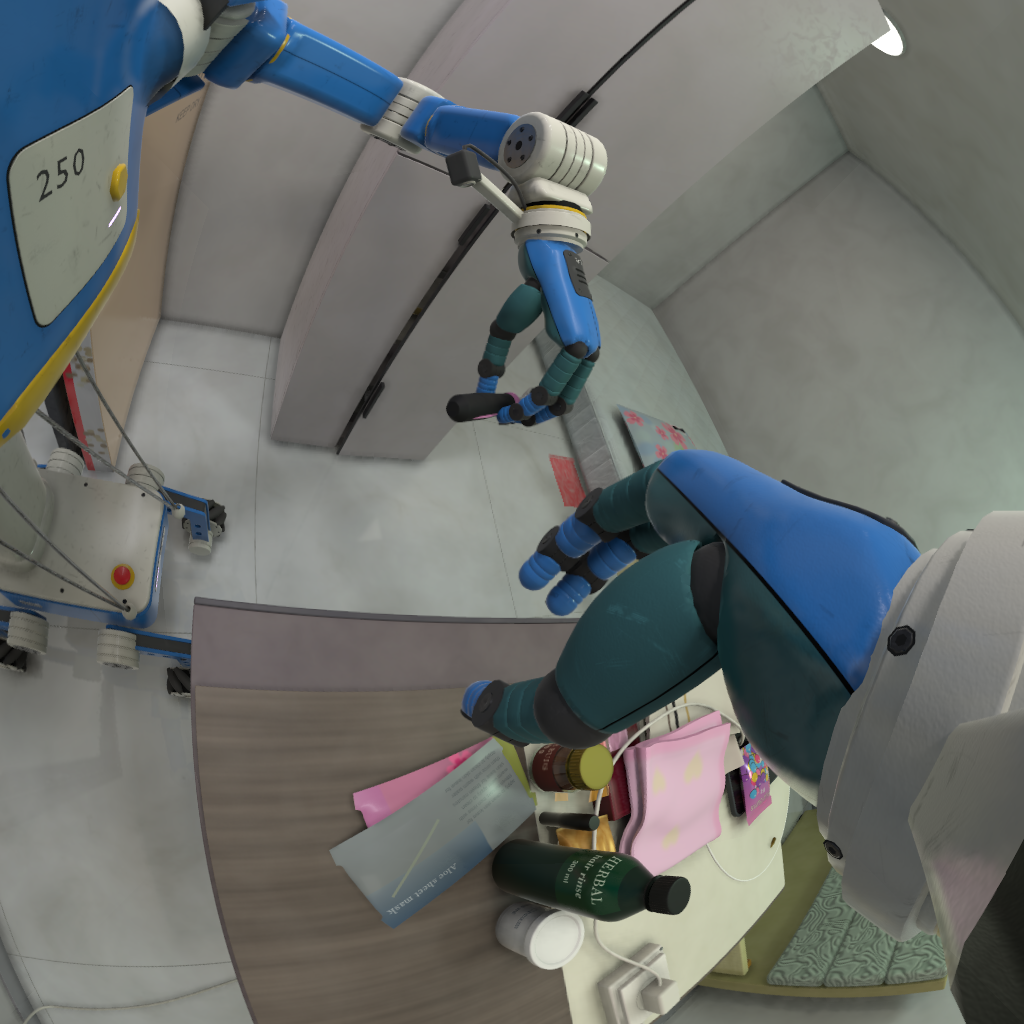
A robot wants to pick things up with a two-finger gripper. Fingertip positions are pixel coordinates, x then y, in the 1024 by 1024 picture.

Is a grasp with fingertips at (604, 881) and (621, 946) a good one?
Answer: No

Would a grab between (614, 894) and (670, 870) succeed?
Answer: Yes

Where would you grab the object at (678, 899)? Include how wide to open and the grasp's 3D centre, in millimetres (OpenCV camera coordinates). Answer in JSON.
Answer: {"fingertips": [[642, 928], [644, 853]], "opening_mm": 63, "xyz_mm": [95, 273, 232]}

